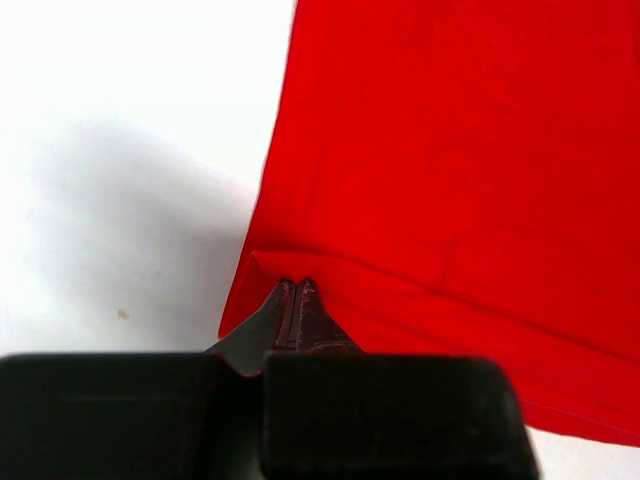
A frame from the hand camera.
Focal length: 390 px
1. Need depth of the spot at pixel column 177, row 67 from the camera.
~0.19 metres
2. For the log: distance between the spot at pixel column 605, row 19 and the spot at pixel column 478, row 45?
~0.07 metres
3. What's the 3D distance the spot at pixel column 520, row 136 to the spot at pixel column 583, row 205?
~0.06 metres
